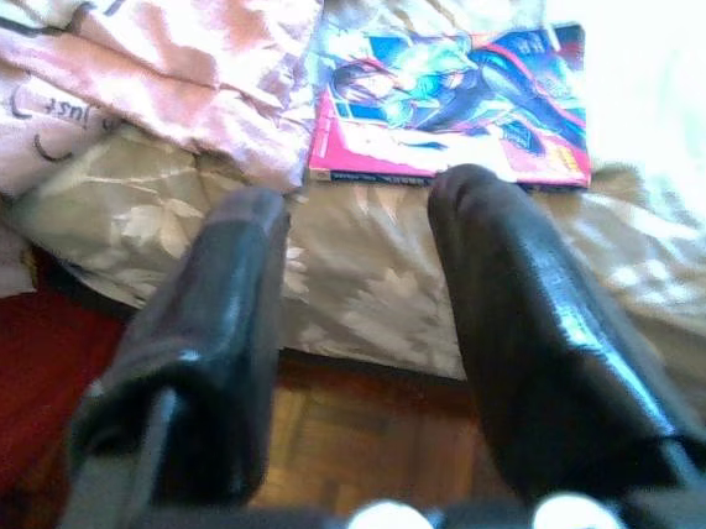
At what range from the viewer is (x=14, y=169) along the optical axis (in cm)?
41.5

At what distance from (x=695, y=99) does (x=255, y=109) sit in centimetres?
34.9

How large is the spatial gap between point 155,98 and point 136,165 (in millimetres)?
59

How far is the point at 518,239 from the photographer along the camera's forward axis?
0.07 metres

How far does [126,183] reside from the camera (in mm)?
429

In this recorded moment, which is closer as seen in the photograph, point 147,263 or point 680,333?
point 680,333

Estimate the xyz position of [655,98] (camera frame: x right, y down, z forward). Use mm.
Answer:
(243, -134, 399)

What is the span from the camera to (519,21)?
445 millimetres

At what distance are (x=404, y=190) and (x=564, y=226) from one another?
121mm

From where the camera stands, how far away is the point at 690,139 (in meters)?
0.38

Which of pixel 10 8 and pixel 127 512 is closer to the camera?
pixel 127 512

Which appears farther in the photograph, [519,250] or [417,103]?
[417,103]

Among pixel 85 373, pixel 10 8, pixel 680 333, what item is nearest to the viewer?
pixel 680 333

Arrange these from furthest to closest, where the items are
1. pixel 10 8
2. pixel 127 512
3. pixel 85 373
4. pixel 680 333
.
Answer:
pixel 85 373 > pixel 10 8 > pixel 680 333 > pixel 127 512

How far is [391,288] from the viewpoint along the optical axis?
15.79 inches

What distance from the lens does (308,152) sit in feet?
1.31

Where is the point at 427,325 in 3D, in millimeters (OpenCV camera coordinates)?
(63, 53, 431)

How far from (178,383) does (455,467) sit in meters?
0.71

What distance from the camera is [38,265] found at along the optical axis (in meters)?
0.54

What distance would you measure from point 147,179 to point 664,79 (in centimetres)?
44.0

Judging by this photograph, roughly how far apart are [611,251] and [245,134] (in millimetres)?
283

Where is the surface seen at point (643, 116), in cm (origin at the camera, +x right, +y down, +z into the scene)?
(23.0, -11.7, 39.2)

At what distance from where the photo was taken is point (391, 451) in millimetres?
724
